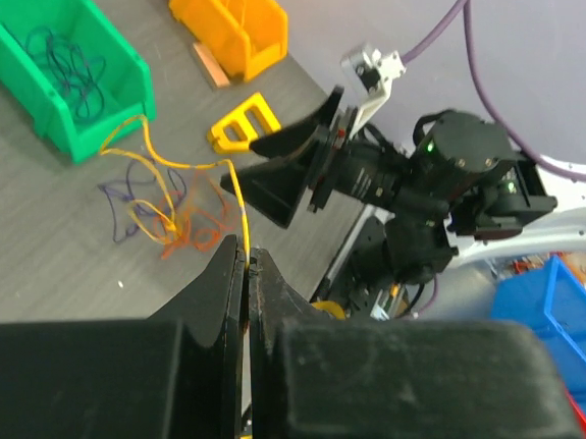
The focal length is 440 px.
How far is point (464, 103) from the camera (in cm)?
75.2
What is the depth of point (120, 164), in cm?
51.9
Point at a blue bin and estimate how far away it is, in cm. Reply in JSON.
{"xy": [544, 300], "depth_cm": 69.4}
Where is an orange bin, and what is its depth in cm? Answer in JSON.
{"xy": [211, 11], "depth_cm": 62.5}
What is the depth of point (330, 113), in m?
0.460
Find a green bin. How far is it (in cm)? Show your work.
Location: (55, 51)
Opposite edges: (14, 95), (105, 18)
Size in pixels = √((105 - 14)² + (95 - 18)²) = 119 px
Actual size ≈ 13.0 cm
Depth = focal length · actual size / size in pixels = 440 · 13.0 / 119 = 48.1 cm
